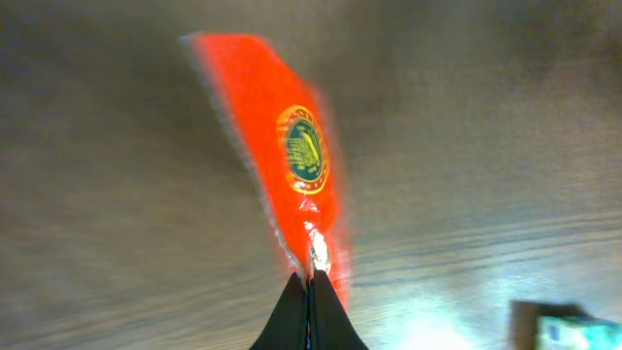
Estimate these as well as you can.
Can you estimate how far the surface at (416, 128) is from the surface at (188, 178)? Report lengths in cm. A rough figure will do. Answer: 20cm.
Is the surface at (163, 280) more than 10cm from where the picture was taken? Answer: Yes.
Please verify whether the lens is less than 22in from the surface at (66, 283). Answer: Yes.
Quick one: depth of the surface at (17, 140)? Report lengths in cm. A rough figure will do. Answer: 22cm.
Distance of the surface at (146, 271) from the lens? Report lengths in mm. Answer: 234mm.
